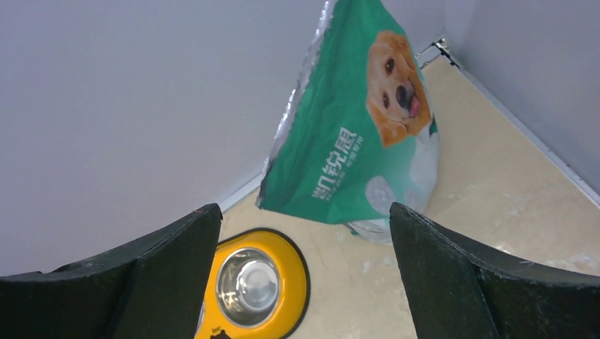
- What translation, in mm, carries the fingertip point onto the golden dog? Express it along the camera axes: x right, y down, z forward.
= [91, -98, 153]
